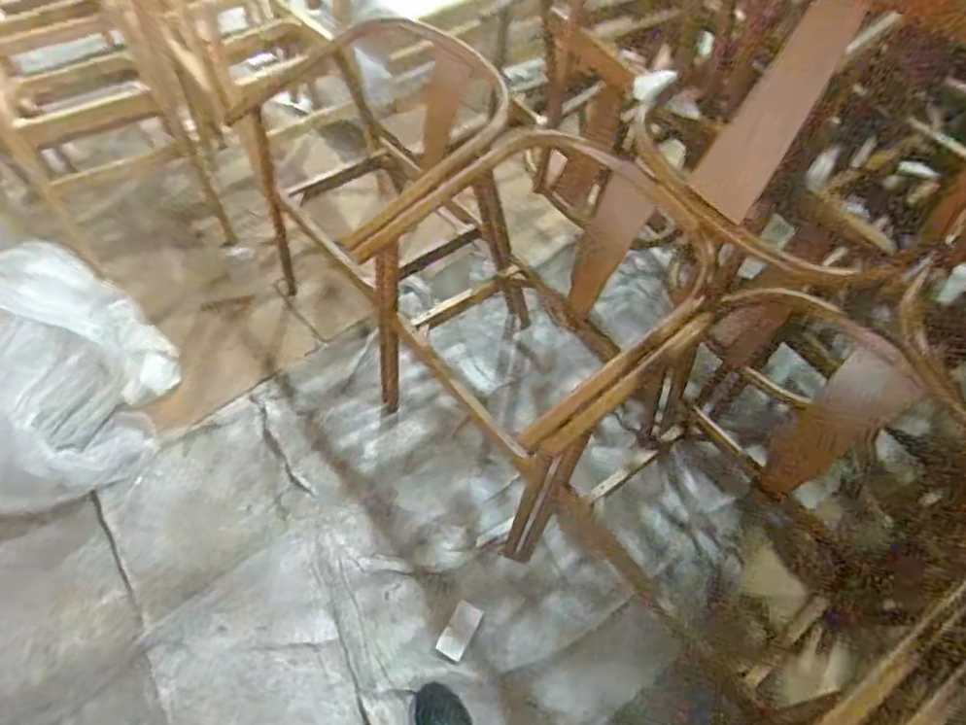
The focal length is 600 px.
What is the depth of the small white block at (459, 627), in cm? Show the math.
Edge pixels: (473, 605), (445, 657)
Physical span ≈ 13.4 cm
Span in pixels = √((473 − 445)² + (657 − 605)²) = 59 px
Distance from the camera = focal length × physical span ÷ span in pixels = 600 × 13.4 ÷ 59 = 136.3 cm
